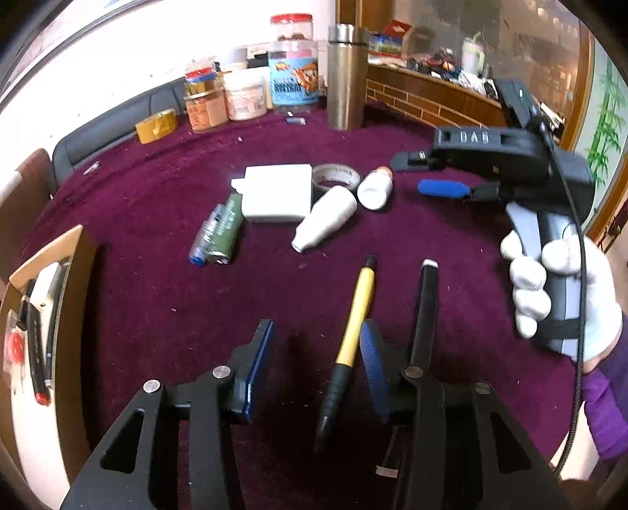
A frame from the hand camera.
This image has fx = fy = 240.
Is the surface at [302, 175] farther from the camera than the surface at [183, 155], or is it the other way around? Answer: The surface at [183, 155].
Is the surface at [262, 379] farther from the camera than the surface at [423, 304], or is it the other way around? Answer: The surface at [423, 304].
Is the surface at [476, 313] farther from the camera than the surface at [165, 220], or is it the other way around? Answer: The surface at [165, 220].
